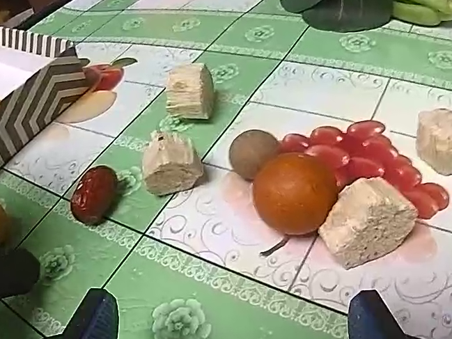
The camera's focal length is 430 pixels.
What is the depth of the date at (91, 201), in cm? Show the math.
True size: about 2.8 cm
Endpoints: (82, 223), (107, 166)
Size in pixels = sqrt((107 - 82)^2 + (223 - 166)^2) = 62 px
Distance = focal length * true size / size in pixels = 430 * 2.8 / 62 = 19.4 cm
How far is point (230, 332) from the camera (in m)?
0.140
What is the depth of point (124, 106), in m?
0.251
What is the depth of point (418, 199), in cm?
16.1
